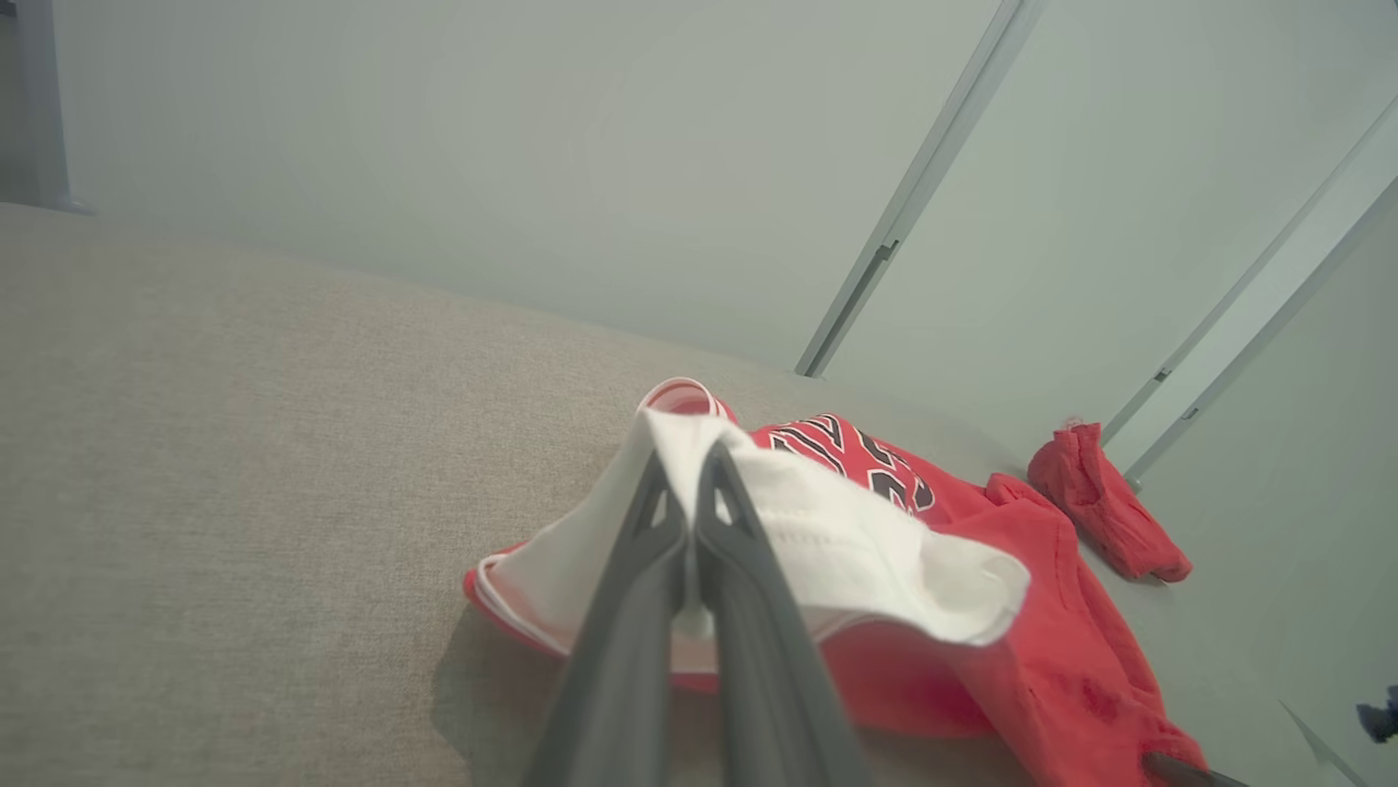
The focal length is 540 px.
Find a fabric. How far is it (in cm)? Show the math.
Pixel: (1075, 477)
Opposite edges: (1054, 435), (1145, 575)
Size in pixels = sqrt((1145 - 1054)**2 + (575 - 435)**2) = 167 px
Real size ~ 14.6 cm
Distance = focal length * real size / size in pixels = 540 * 14.6 / 167 = 47.2 cm
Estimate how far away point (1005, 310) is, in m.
0.996
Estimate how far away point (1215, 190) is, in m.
0.961
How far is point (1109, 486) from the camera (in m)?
0.489
